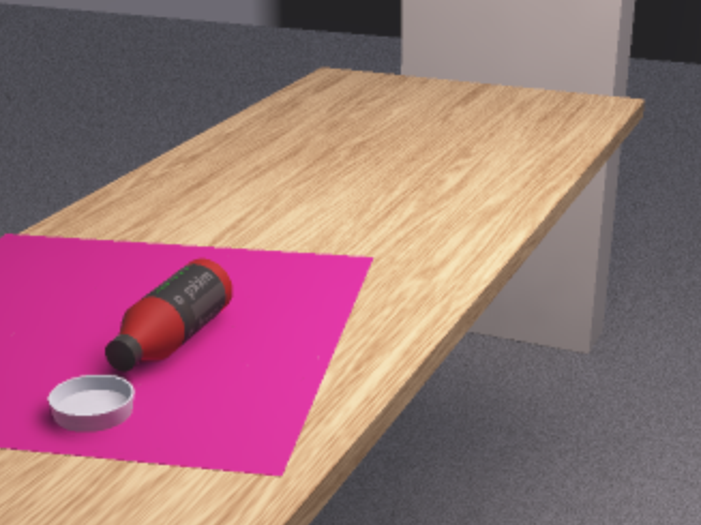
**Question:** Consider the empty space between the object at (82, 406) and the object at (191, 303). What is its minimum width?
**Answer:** 1.6 cm

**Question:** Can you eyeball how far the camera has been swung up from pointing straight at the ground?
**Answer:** 67 degrees

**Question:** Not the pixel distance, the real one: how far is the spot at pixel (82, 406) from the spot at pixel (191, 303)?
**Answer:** 14.9 cm

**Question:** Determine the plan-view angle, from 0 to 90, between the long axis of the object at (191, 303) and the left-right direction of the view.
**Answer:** 68 degrees

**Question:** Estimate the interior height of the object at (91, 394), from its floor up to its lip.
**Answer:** 1.3 cm

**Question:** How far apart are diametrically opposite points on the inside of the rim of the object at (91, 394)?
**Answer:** 6.7 cm

